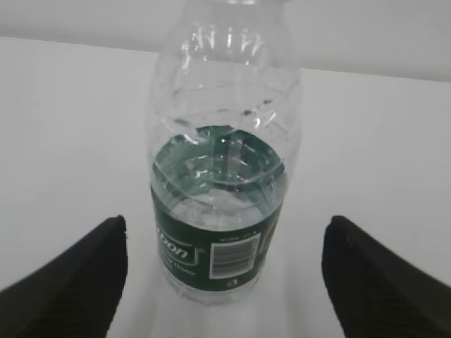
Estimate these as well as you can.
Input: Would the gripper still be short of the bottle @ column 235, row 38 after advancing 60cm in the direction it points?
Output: No
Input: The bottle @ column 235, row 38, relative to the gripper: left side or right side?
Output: I'd say right.
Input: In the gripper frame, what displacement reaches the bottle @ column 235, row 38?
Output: It's 1.8cm to the right, 3.6cm up and 28.1cm forward in the gripper's frame.
